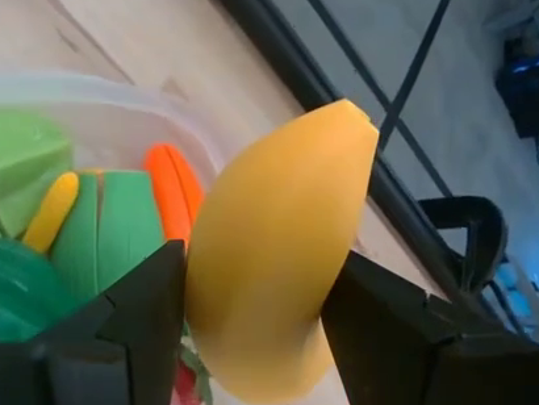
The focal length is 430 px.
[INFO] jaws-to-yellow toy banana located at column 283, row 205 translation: Right 0.1 inches, up 1.0 inches, back 0.9 inches.
